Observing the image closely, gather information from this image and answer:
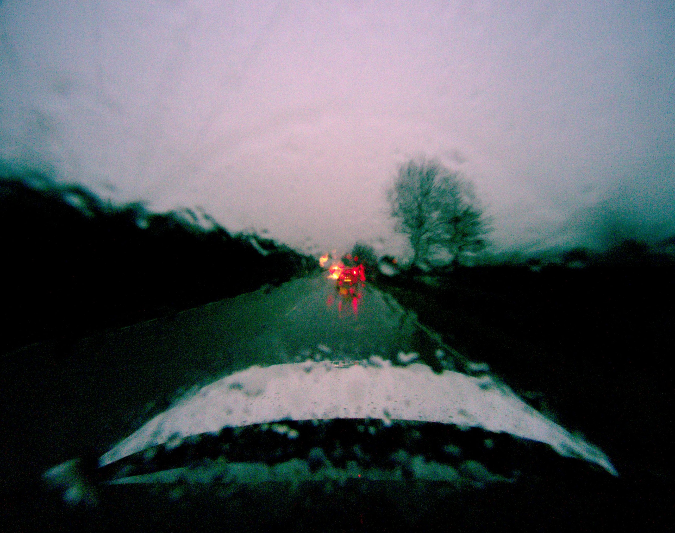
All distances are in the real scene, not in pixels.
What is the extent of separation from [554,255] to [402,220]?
14008 millimetres

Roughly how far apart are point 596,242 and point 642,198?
1.15 metres

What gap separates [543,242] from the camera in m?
9.12

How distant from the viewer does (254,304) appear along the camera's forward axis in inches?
416

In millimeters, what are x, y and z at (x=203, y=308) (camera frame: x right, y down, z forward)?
(-5412, 1669, 9851)

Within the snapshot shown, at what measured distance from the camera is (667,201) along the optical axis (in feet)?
17.3

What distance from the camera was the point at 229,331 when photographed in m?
6.17

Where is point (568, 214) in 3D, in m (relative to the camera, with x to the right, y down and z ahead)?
(5.67, -1.25, 6.32)

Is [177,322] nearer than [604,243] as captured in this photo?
No

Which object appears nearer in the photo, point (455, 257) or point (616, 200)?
point (616, 200)

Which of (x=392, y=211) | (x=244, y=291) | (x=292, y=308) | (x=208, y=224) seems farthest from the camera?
(x=392, y=211)

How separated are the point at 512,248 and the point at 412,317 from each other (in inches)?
237

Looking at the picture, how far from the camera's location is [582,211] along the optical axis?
6.06 metres

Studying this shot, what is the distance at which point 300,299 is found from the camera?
11.8 m

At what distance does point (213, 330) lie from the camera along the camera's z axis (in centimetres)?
620

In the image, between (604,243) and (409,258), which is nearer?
(604,243)

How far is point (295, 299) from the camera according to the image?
11744 millimetres

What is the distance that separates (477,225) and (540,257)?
7323 millimetres

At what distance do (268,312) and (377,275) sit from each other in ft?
108

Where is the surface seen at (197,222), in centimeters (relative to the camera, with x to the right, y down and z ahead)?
(-1098, -319, 1913)

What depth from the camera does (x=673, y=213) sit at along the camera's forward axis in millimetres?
5206

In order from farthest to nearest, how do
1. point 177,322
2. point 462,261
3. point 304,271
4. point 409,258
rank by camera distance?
1. point 304,271
2. point 409,258
3. point 462,261
4. point 177,322

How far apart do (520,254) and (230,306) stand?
11.7 metres
